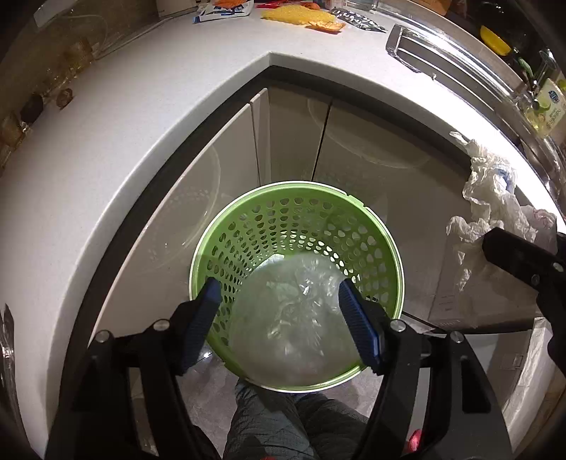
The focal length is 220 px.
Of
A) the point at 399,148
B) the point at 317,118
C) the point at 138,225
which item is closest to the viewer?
the point at 138,225

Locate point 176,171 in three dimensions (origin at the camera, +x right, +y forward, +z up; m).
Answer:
(-0.090, 0.172, 0.052)

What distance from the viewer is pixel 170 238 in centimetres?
20.4

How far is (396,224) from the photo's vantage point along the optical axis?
13.45 inches

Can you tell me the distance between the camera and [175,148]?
0.458 ft

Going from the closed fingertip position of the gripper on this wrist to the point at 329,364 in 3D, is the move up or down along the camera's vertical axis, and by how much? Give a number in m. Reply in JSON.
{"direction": "down", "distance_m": 0.147}

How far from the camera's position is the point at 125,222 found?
0.136m

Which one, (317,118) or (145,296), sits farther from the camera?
(317,118)

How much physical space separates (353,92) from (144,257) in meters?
0.259

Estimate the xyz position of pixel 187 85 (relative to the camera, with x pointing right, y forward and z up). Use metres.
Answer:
(-0.080, 0.147, 0.127)

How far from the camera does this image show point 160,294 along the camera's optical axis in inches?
8.83

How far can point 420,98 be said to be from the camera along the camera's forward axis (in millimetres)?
149

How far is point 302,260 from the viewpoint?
1.541 feet

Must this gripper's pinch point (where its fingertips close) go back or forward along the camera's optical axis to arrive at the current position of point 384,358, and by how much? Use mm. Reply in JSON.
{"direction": "back", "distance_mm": 70}

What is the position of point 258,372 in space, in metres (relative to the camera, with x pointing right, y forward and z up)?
(-0.024, 0.221, -0.170)

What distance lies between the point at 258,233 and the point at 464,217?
13.25 inches

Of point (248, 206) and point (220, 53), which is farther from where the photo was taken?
point (248, 206)

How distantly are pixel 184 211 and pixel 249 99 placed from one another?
144 millimetres

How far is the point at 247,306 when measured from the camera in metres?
0.429

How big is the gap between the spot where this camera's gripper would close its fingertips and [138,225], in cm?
12.5

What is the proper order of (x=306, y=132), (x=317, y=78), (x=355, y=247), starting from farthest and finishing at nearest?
(x=355, y=247) → (x=306, y=132) → (x=317, y=78)

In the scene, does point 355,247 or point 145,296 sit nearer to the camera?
point 145,296

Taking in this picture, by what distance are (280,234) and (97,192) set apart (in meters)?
0.331

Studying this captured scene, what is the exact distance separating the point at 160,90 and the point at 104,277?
0.169m

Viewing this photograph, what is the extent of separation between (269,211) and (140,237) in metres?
0.203

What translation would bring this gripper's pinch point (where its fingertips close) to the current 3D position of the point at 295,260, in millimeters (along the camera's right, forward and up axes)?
(36, 343, -30)

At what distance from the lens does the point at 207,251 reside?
26.5 cm
